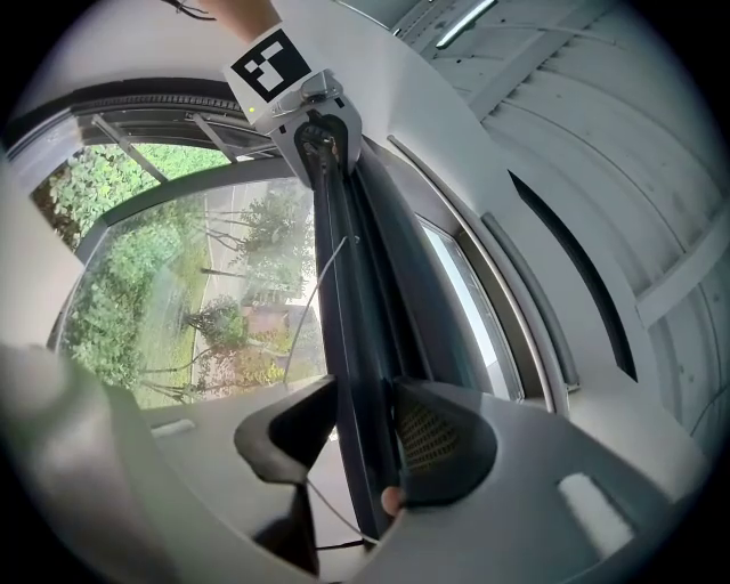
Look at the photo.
1. Depth estimate for point [359, 140], please. Report lengths in inches. Leave out the unit.
7.1
2. How much farther from the viewer is point [384, 269] than point [435, 327]? Report lengths in inches. Leave out the unit.
1.0
3. In this image, which is closer: point [402, 383] or the bar seen at [355, 321]?
point [402, 383]
4. Find how much deeper point [347, 170] is than point [330, 267] in this image. Report lengths in inches. Leave out the unit.
2.0
5. Let me know the depth of point [297, 412]. Report lengths in inches. Leave out the unit.
2.5
6. How far from point [347, 170] is the bar seen at [355, 321]? Report lengths in inches. Leave out the unit.
7.1
7. How far is point [330, 267] away from point [435, 327]? Report lengths in inches. Leave out the unit.
3.4
